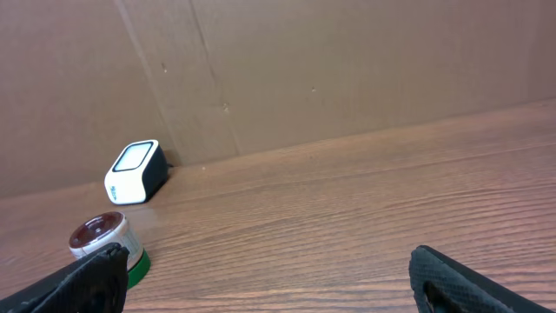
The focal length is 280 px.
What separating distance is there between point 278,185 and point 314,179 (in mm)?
65

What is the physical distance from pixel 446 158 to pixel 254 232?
1.061 ft

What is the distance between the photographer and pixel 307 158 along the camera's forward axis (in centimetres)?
56.0

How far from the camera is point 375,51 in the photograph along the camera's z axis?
53.1 centimetres

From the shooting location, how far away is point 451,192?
37.3 centimetres

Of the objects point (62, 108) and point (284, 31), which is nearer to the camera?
point (284, 31)

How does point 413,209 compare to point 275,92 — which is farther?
point 275,92

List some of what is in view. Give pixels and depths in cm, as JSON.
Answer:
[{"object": "plain cardboard wall", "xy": [347, 69], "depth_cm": 55.2}]

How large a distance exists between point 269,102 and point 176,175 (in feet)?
0.879

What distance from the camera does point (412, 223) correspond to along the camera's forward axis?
0.340 m

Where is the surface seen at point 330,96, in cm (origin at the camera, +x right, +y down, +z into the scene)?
(11.3, -12.0, 58.0)

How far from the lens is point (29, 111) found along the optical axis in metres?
0.664

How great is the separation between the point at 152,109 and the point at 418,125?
1.880 feet

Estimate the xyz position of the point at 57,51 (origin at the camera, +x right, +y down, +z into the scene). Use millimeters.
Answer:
(-459, -219, 588)

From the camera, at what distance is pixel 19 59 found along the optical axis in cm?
60.6

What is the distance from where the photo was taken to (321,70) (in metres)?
0.557

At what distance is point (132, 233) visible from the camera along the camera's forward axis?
362 millimetres

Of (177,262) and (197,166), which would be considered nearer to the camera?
(177,262)
